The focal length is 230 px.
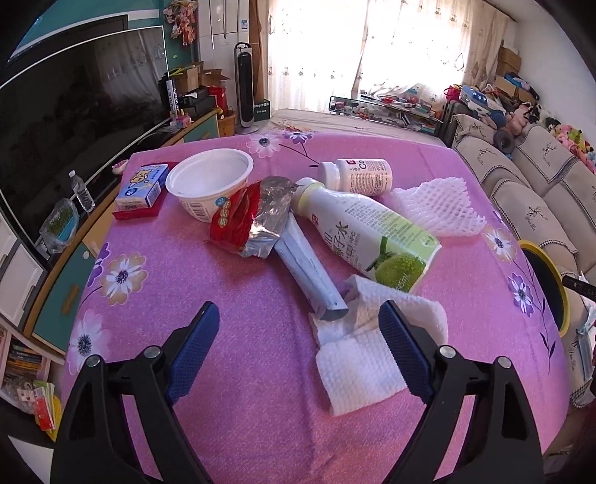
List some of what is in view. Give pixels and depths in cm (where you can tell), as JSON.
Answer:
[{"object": "flat grey wrapper", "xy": [309, 276], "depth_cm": 16.9}, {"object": "crumpled white paper towel", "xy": [363, 357], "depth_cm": 14.6}, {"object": "white foam net", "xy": [436, 209]}, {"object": "white plastic tub", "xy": [209, 188]}, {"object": "large green-labelled bottle", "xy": [369, 238], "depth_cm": 16.7}, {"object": "small white bottle", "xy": [358, 177], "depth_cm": 24.1}]

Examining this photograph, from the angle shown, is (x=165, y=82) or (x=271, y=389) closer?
(x=271, y=389)

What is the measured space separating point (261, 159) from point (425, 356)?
1.027 feet

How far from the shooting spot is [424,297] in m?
0.187

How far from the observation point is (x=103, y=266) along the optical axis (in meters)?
0.191

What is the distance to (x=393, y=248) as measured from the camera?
0.509 ft

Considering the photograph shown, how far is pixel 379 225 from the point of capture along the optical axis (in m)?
0.169

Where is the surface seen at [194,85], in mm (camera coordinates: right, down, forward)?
(-826, -1304, 1396)

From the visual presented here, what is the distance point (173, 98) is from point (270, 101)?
1.379 metres

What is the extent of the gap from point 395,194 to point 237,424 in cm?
26.5

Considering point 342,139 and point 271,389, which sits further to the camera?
point 342,139

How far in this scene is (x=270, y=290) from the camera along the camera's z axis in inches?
7.46

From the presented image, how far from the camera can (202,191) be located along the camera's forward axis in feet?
0.785

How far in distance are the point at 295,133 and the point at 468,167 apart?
6.064ft

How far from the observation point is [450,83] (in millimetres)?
1716

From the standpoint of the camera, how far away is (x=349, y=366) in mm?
137

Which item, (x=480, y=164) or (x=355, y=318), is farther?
(x=480, y=164)

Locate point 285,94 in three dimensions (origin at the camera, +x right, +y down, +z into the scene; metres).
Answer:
(-0.124, -1.778, 2.285)
